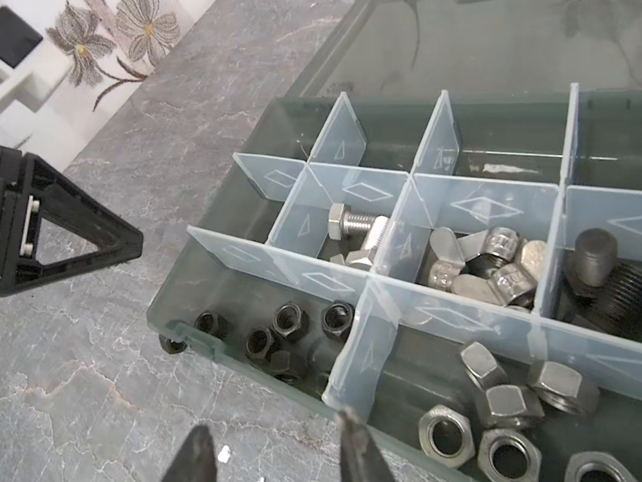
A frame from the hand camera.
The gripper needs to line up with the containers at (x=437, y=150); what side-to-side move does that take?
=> right by 4 inches
